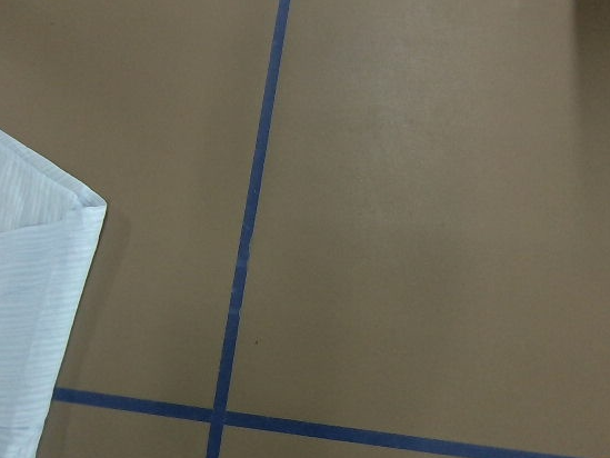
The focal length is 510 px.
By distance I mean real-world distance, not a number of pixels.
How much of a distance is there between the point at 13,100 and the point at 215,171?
0.201 metres

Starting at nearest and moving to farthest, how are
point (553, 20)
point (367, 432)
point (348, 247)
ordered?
point (367, 432), point (348, 247), point (553, 20)

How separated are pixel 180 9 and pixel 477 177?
306 mm

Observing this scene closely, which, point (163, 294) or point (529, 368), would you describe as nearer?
point (529, 368)

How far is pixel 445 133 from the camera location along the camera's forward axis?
0.428 meters

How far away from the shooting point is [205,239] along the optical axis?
420mm

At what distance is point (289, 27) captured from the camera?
460 millimetres

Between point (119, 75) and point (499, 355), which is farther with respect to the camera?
point (119, 75)

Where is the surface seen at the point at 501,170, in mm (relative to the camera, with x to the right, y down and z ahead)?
(160, -47, 418)

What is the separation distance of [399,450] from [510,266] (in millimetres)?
162

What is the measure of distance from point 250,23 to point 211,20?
3.6 centimetres

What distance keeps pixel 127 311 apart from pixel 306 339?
14.5cm

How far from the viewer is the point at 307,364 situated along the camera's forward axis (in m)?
0.392

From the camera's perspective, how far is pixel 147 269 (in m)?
0.418

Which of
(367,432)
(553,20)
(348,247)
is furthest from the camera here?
(553,20)

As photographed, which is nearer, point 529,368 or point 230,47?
point 529,368

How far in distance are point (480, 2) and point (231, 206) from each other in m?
0.284

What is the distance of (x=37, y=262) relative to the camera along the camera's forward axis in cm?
42.0

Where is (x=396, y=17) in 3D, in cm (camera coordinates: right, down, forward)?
(8.1, -18.9, 45.5)

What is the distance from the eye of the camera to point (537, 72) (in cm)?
43.5

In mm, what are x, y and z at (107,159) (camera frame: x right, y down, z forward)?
(-171, -60, 442)

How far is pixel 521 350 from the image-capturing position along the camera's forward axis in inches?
15.18

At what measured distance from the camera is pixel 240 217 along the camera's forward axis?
422 mm
